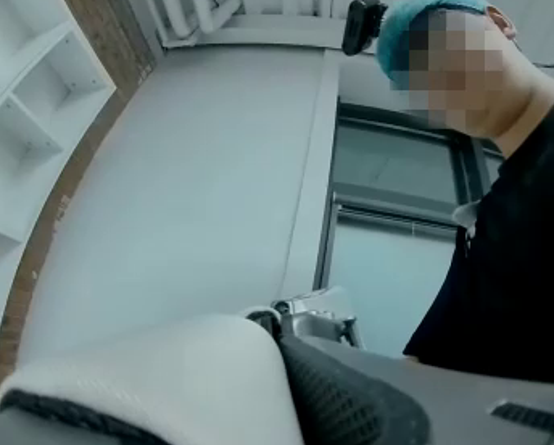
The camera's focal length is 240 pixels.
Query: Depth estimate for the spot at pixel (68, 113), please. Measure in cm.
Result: 70.4
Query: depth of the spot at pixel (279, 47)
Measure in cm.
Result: 133.1
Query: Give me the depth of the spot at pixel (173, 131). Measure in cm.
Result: 107.3
